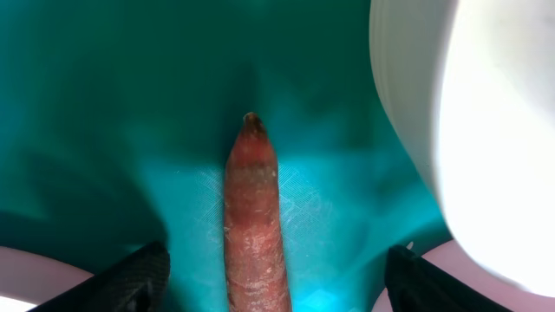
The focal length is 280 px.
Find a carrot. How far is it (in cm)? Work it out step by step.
Pixel: (255, 259)
Opposite edges: (225, 216), (278, 211)
Span in the image = √((278 - 225)² + (216 - 211)²) = 53 px
Actual span ≈ 1.6 cm
Distance = focal length · actual span / span in the image = 280 · 1.6 / 53 = 8.5 cm
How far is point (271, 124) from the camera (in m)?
0.08
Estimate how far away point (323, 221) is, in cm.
10.5
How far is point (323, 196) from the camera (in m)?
0.10
